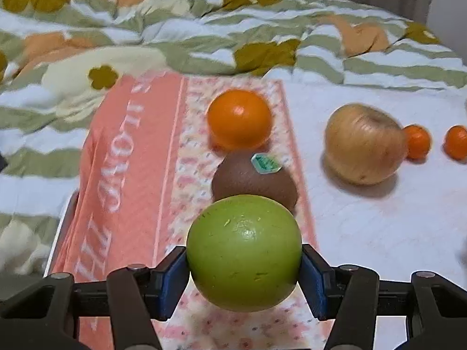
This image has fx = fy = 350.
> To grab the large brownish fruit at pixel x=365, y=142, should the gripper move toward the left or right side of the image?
right
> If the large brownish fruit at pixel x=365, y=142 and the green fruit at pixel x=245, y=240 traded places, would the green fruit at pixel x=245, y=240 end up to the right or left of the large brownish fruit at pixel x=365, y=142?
right
